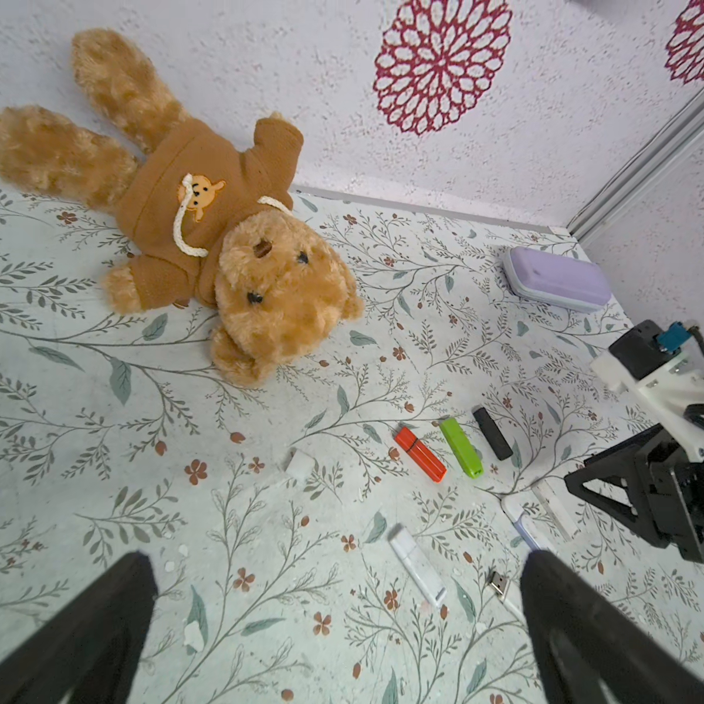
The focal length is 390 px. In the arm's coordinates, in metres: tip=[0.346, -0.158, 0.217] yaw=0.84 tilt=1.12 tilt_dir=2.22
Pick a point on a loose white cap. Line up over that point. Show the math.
Loose white cap: pixel (300, 464)
Spot straight below the gripper: (232, 619)
Offset right in the image: about 0.037 m
Offset up in the image: about 0.101 m
Image right, in the arm's axes = (cos(yaw), sin(yaw)) = (cos(0.84), sin(0.84)) = (0.667, 0.745)
Image up, in the arm's axes = (-sin(yaw), cos(yaw)) = (-0.745, 0.667)
Move = offset right * image right + offset up * image up = 0.037 * (0.667, 0.745) + 0.101 * (-0.745, 0.667) = (-0.051, 0.095) m
New position = tip + move = (0.346, -0.158) + (-0.051, 0.095) = (0.295, -0.063) m
Distance to move = sqrt((-0.051)^2 + 0.095^2) = 0.108 m
Already lined up (within 0.02 m)? 0.108 >= 0.02, so no
